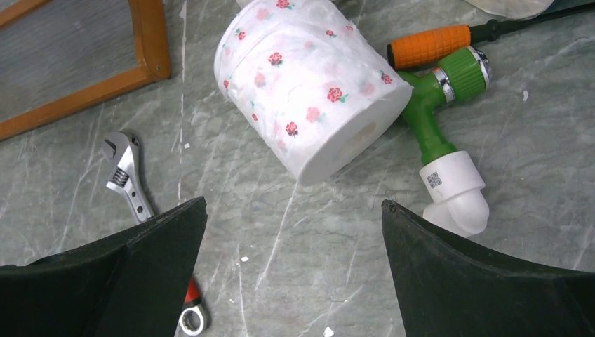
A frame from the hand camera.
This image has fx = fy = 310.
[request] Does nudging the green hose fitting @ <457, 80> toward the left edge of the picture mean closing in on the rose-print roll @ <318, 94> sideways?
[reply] yes
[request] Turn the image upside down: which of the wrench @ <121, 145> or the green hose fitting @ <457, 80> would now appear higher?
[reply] the wrench
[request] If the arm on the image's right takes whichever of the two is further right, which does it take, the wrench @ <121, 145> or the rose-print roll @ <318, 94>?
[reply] the rose-print roll
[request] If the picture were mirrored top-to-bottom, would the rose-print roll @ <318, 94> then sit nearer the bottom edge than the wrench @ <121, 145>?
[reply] yes
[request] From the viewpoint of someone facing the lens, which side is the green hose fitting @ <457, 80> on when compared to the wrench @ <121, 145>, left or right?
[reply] left
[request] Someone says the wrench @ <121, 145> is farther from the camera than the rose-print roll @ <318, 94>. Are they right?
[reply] yes
